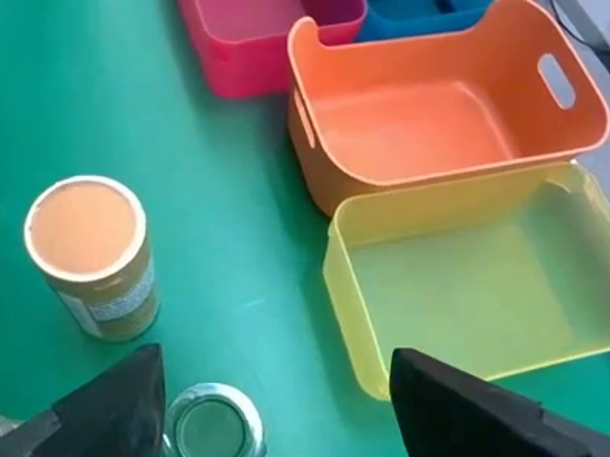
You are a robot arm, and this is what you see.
lateral delta fingertips to the green-lidded jar seen at [213, 429]
Use cm. A rough figure will do.

left: 2 centimeters

Is the fingertip distance to the tan-topped jar seen at [85, 238] shorter than 10 centimeters?
1. No 2. Yes

1. No

Guess how far the green-lidded jar seen at [213, 429] is from the lens.
1. 22 centimeters 2. 35 centimeters

1. 22 centimeters

